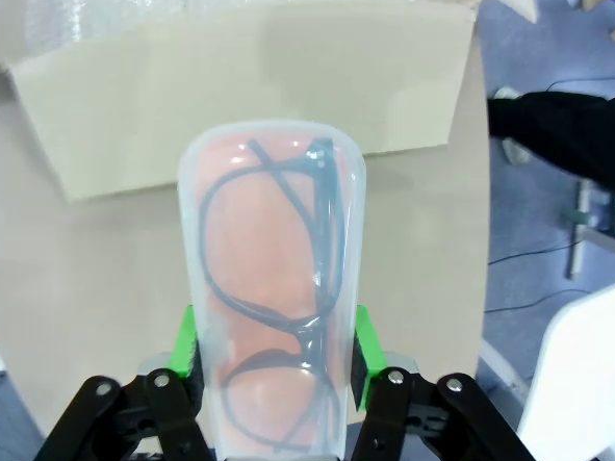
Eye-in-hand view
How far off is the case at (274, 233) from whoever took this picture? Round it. 12 cm
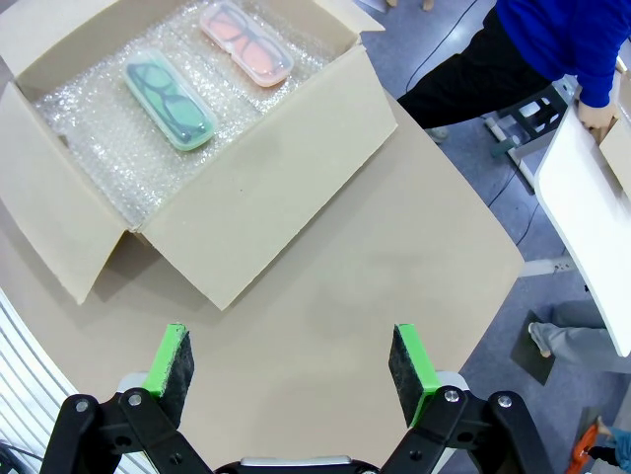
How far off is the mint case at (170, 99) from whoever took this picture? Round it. 39 cm
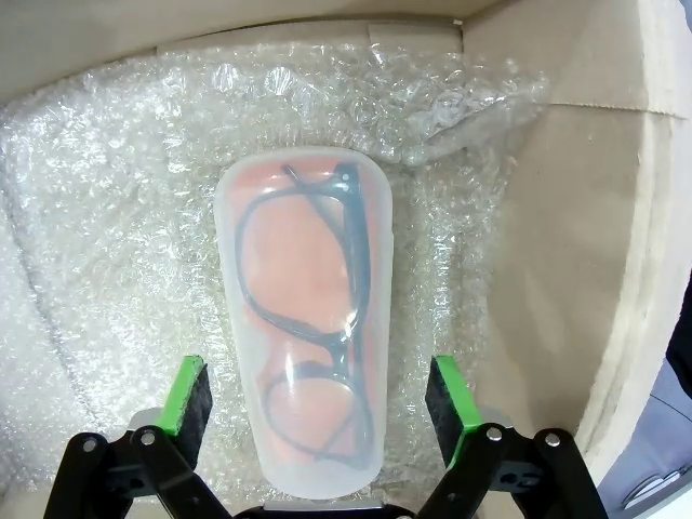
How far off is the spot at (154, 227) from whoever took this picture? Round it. 14 cm
